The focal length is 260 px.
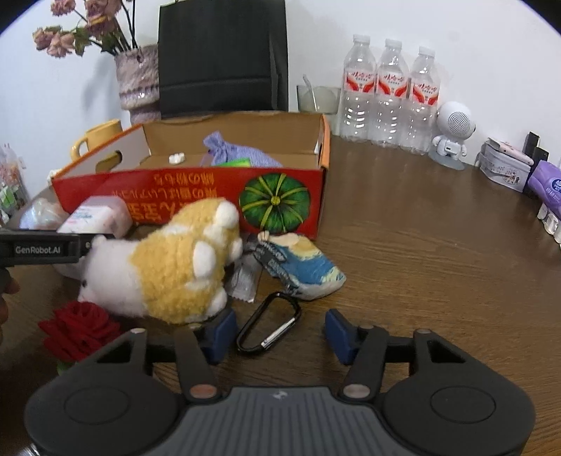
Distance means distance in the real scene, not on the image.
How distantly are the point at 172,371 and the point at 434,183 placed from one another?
409mm

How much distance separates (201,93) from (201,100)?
0.016 metres

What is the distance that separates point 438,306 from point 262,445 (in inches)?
7.35

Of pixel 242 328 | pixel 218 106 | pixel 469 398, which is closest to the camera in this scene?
pixel 469 398

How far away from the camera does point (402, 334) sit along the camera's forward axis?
0.525 feet

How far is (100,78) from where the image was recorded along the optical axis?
524mm

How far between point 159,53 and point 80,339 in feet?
1.779

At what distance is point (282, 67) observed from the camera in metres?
0.408

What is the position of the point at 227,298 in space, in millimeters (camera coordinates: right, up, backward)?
(-36, -30, -168)

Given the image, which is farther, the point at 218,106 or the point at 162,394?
the point at 218,106

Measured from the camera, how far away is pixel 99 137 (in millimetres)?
424

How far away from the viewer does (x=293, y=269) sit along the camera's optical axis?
175 mm

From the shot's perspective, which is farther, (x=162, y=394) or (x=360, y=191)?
(x=360, y=191)

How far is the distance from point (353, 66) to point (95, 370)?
52.1cm

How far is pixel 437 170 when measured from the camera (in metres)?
0.391

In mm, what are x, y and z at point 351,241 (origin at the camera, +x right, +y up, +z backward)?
(64, 10, -234)

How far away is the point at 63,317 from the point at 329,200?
0.277 meters

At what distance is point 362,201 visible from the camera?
29.2cm

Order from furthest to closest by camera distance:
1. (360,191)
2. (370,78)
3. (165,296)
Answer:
1. (370,78)
2. (360,191)
3. (165,296)

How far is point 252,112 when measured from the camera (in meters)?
0.363

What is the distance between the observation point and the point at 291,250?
0.189 metres

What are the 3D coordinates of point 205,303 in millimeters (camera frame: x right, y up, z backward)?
(-45, -30, -149)

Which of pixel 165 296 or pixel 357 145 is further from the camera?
pixel 357 145
